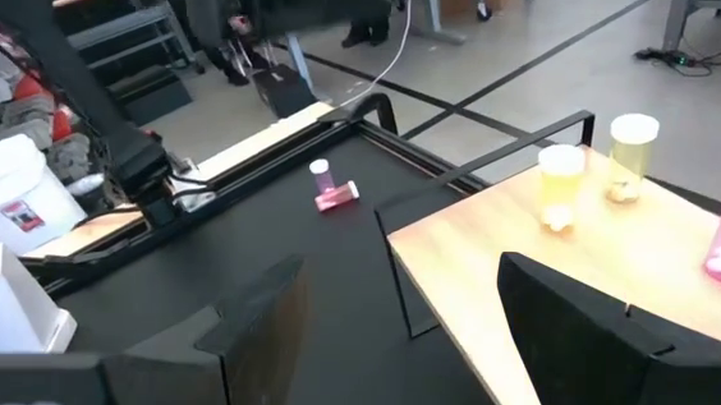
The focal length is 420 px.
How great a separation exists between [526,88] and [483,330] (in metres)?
2.445

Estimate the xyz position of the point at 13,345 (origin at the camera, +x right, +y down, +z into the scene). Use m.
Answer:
(-0.396, 0.163, 0.471)

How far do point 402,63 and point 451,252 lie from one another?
9.882 ft

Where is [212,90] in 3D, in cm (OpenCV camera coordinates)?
(-129.9, -99.2, 362.9)

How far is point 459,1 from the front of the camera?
3.371 metres

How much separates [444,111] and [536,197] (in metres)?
2.191

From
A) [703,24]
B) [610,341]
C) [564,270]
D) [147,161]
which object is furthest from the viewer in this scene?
[703,24]

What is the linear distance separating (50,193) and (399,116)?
6.234ft

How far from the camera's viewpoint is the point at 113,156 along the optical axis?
0.568 meters

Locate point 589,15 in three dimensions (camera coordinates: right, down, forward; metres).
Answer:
(1.647, -1.340, 2.920)

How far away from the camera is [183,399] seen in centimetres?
4.8

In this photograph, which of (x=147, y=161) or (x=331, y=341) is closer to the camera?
(x=331, y=341)

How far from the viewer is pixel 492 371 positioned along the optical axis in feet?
0.773

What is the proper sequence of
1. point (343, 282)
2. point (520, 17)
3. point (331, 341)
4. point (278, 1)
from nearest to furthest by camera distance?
point (278, 1) < point (331, 341) < point (343, 282) < point (520, 17)

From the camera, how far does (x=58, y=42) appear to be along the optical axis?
0.497m

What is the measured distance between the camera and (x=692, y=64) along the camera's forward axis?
7.040ft

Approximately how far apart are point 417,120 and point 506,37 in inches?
46.42

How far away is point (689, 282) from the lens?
0.246 m

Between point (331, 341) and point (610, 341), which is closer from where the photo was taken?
point (610, 341)

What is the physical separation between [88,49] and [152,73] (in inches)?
20.10

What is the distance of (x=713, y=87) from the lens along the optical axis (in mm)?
1970

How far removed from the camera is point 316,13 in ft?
0.790
